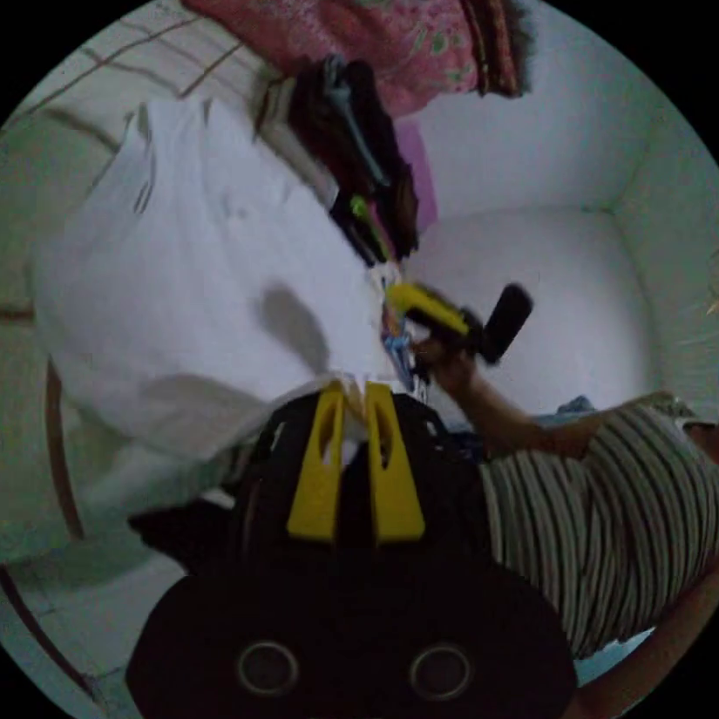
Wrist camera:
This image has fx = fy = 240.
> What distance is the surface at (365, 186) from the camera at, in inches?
approximately 22.9 in
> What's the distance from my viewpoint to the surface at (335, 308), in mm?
approximately 553 mm
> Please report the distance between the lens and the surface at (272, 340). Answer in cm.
approximately 32.1 cm
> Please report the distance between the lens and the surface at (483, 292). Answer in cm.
approximately 180.8 cm
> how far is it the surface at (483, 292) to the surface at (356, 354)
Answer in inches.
approximately 64.4 in
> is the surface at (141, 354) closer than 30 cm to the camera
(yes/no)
yes
